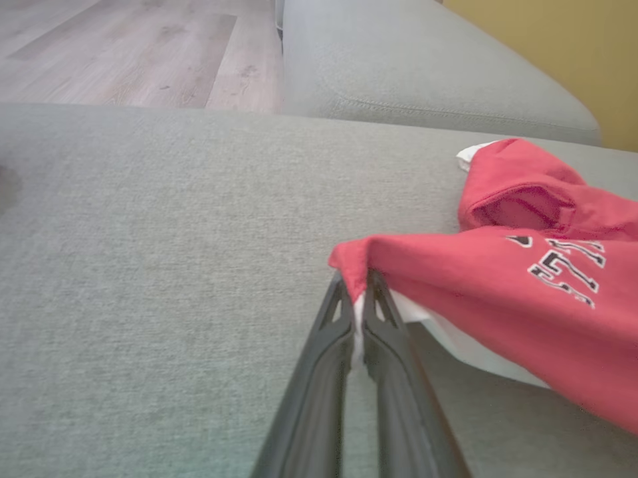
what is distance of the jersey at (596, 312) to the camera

0.097 m.

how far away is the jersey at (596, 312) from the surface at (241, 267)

0.152 m.

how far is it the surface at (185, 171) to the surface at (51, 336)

0.123 m.

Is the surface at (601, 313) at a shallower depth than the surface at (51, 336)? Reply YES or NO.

YES.

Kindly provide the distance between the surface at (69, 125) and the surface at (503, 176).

0.310 m.

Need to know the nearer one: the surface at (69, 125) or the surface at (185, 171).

The surface at (185, 171).

